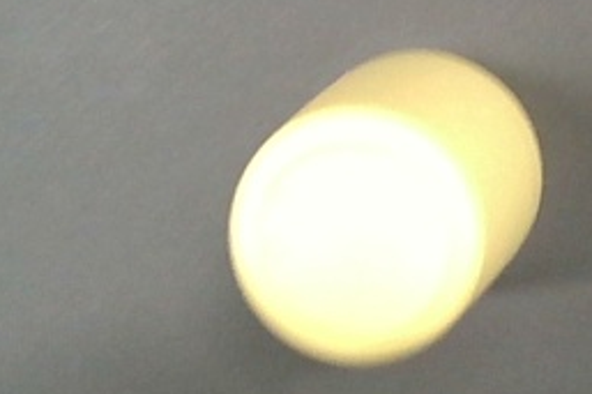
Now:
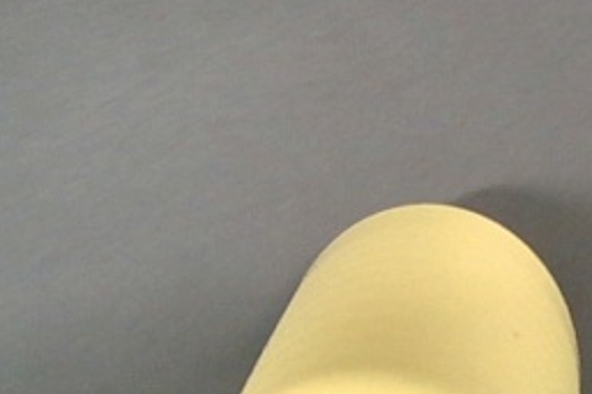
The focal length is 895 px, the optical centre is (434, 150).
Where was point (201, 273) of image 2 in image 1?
[136, 119]
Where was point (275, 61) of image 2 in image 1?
out of view
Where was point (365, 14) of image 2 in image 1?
out of view
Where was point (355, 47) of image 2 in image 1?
out of view
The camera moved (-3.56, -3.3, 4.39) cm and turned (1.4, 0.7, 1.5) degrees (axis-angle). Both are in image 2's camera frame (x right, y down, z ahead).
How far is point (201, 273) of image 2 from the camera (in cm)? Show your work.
Same point in image 1: (136, 119)
Lens distortion: small
With the camera's turn undone = (136, 119) rotated by (-1.4, -0.7, -1.5) degrees = (124, 149)
Shift in y = 149 - 273 = -124 px
Pixels from centre = 149 - 150 = -1 px
Depth = (focal length * move down - pixels from centre * move ahead) / shift = (895 * (-3.3) - (-1) * 4.39) / (-124) = (-2953.5 - (-4.39)) / (-124) = -2949.11 / (-124) = 23.8 cm
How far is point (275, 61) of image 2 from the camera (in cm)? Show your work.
Same point in image 1: out of view, so can't triangulate
Estimated depth ~ 22.8 cm
